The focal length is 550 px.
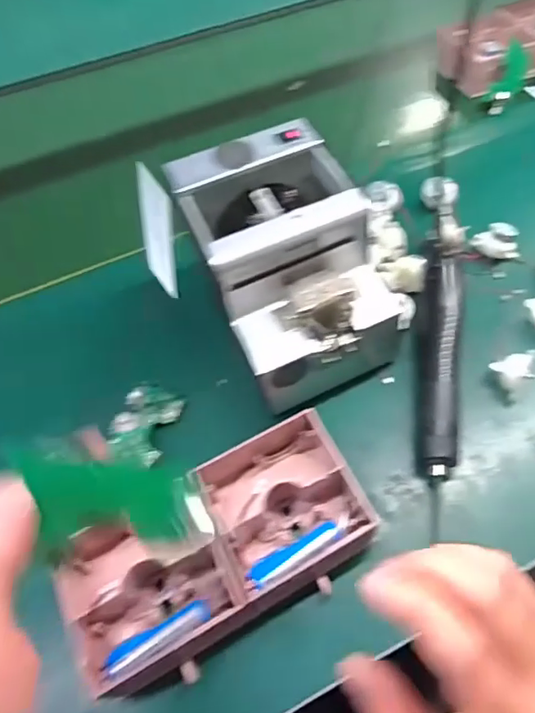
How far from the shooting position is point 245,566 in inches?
16.17

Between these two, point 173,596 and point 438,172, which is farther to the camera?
point 438,172

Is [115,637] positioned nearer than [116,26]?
Yes

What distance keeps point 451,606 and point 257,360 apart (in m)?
0.241

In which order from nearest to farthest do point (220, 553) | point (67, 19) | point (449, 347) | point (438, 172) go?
point (220, 553) < point (449, 347) < point (438, 172) < point (67, 19)

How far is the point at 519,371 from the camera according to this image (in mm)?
442

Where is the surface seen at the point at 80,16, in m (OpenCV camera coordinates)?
(-0.403, -0.749, 1.218)

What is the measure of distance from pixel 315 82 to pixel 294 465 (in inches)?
22.65

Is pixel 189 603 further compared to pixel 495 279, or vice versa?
pixel 495 279

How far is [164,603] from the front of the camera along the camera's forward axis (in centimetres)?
41.5

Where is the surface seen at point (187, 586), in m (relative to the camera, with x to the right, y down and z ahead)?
(-0.053, 0.160, 0.408)

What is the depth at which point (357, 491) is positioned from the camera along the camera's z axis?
39.5 cm

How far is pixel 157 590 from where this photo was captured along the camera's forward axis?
417 mm

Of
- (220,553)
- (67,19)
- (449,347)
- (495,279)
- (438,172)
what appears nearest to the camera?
(220,553)

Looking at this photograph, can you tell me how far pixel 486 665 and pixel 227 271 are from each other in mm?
277

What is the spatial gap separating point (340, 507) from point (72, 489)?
0.225m

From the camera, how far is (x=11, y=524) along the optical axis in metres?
0.231

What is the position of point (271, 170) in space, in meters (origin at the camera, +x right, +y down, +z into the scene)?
(0.005, -0.160, 0.464)

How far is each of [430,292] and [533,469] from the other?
0.172 metres

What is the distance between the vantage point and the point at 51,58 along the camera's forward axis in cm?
121.7

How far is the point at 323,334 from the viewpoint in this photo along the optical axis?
0.426 metres

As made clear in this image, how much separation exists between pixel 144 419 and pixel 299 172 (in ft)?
0.805

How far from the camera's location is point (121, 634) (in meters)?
0.399
